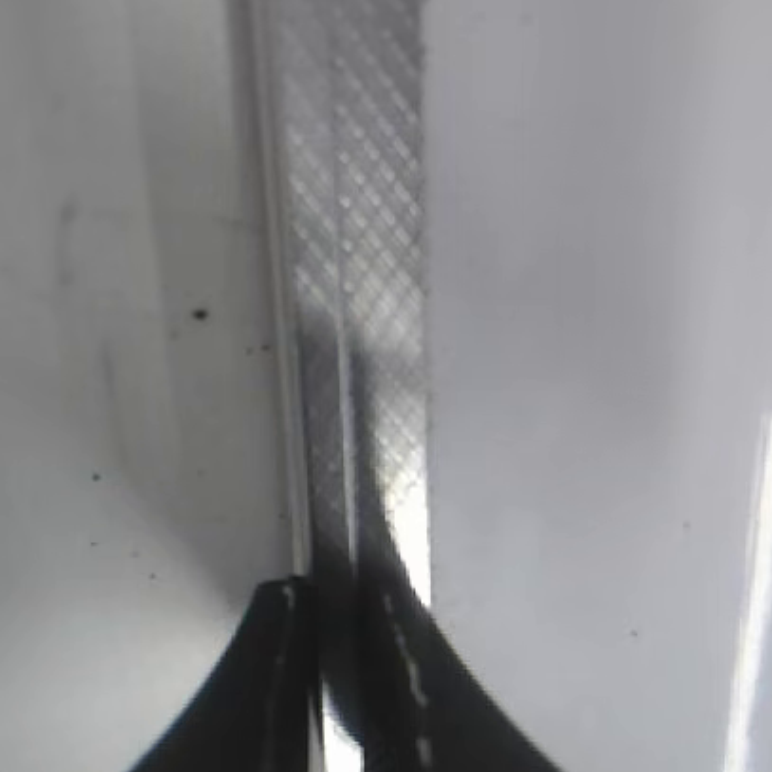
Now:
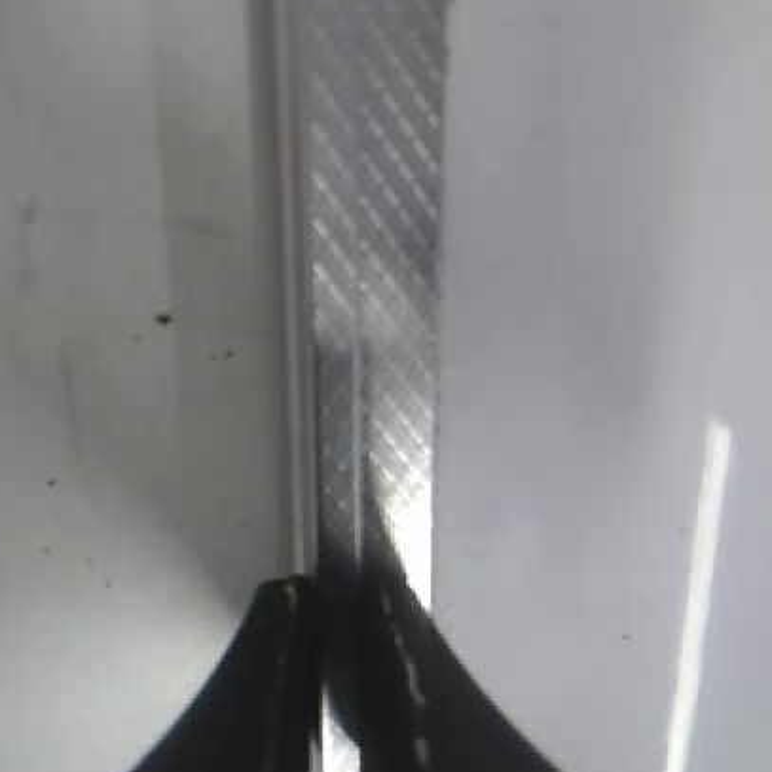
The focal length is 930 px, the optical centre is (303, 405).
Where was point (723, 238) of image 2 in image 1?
[768, 225]
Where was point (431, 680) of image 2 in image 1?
on the gripper
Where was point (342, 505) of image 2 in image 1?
moved
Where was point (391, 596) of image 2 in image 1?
on the gripper
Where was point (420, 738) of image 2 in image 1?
on the gripper
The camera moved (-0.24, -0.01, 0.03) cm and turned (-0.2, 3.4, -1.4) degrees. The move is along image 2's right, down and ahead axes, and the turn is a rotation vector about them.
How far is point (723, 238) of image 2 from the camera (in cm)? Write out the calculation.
In image 1: (768, 225)
Lens distortion: small
Corrected for the turn = (768, 225) rotated by (0.2, -3.4, 1.4) degrees = (705, 237)
Disparity in x = 705 - 723 = -18 px
Pixels from centre = 705 - 303 = 402 px
Depth = (focal length · move right - pixels from centre · move ahead) / disparity = (930 · (-0.24) - 402 · 0.03) / (-18) = (-223.2 - 12.06) / (-18) = -235.26 / (-18) = 13.1 cm
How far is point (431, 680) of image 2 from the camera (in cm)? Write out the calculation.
In image 1: it moves with the camera, so can't triangulate
Estimated depth ≈ 9.1 cm
